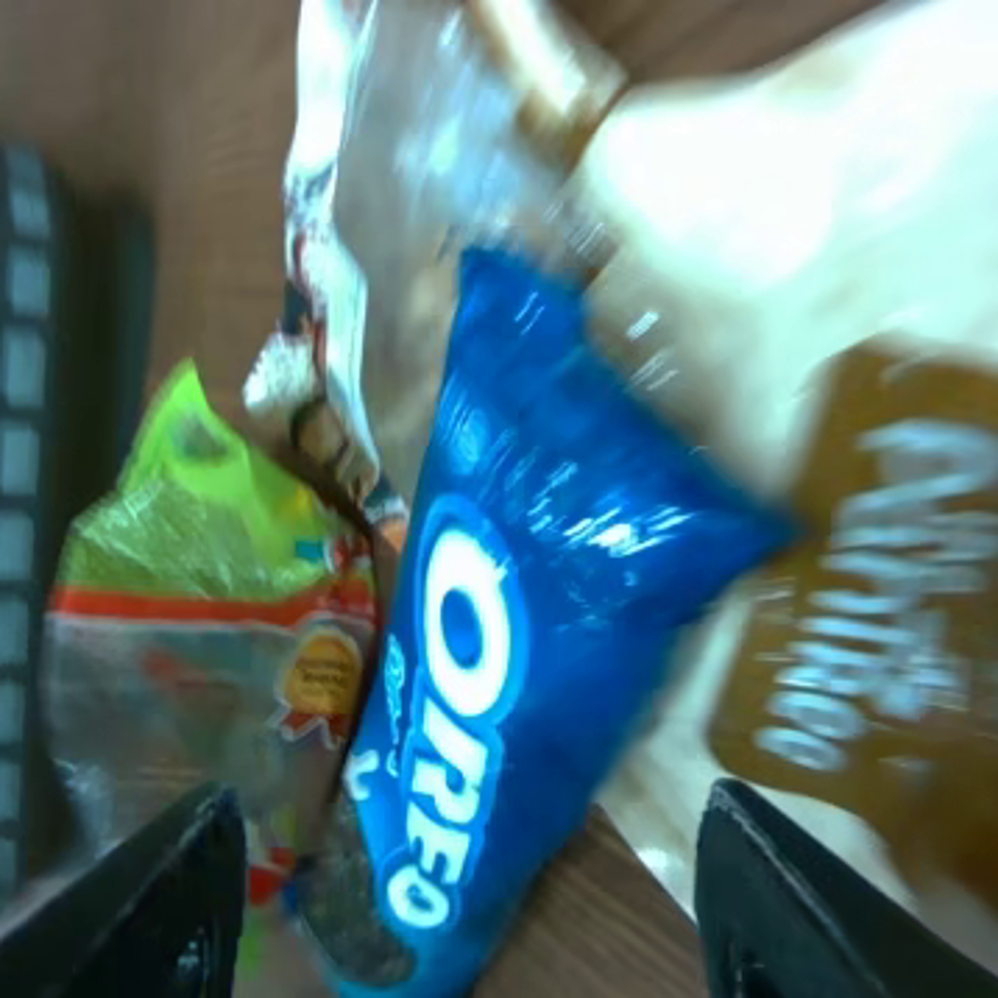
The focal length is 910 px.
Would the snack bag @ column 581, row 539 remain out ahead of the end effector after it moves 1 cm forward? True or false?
True
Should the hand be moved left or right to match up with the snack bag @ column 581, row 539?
Right
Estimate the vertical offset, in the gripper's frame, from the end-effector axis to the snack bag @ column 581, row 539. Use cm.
Up: 2.0 cm
